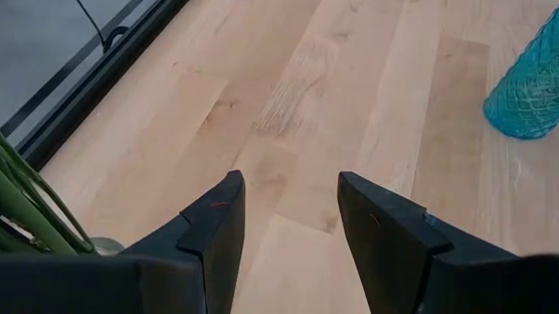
Q1. In which direction and by how much should the end effector translate sideways to align with the teal vase at column 536, row 96, in centimeters? No need to be exact. Positive means right.
A1. 19

Q2. If the end effector travels 7 cm straight along where it's pointed, does it stop short of the teal vase at column 536, row 96?
A2. Yep.

